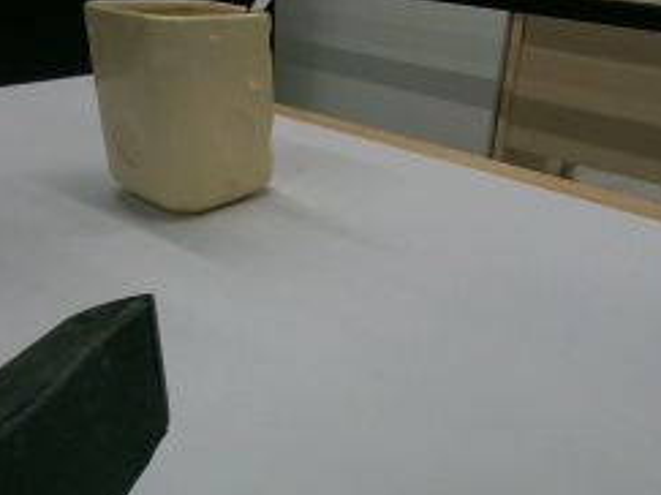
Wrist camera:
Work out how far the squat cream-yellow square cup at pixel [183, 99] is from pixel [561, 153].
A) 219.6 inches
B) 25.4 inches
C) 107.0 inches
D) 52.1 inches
D

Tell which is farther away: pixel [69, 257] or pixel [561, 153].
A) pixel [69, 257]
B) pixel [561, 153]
B

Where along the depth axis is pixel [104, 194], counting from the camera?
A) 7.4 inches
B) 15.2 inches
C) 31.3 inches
B

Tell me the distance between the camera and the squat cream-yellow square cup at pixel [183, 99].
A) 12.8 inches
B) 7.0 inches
A

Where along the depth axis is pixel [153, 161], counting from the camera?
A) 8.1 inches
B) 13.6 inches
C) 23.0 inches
B

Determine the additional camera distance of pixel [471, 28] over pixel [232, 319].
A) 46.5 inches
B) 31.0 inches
A

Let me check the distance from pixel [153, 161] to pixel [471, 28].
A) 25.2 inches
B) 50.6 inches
B

